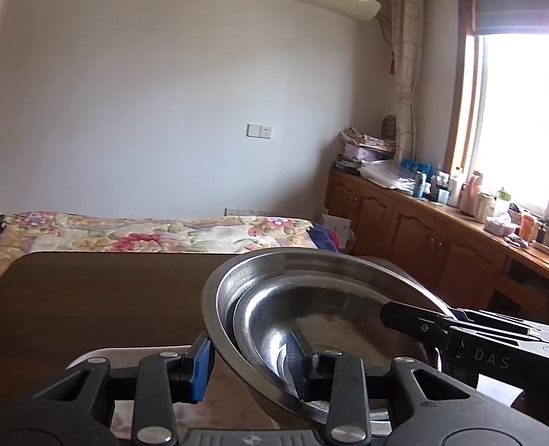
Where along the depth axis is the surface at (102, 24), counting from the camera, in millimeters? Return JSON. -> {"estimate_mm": 1602}
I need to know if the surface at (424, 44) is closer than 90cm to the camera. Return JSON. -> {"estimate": false}
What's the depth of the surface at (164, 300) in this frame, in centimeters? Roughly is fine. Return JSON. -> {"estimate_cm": 38}
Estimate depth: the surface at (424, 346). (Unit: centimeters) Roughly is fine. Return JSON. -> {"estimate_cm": 18}
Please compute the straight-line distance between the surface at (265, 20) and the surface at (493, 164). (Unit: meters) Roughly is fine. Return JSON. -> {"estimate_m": 1.72}
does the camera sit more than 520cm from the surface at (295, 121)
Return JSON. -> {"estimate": false}
